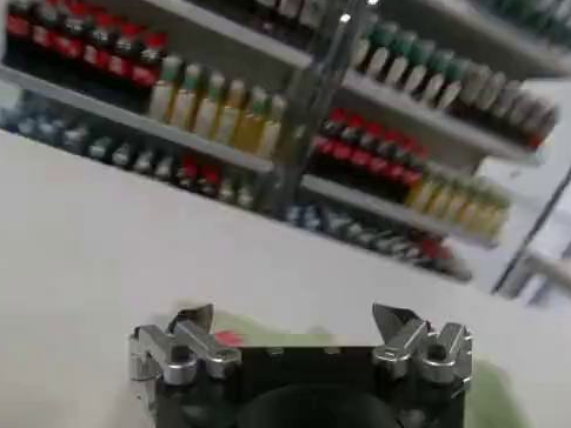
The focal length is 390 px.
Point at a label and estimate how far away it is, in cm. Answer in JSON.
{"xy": [228, 119], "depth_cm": 126.1}
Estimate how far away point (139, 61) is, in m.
1.170
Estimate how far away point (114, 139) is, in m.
1.380
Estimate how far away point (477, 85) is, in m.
1.367
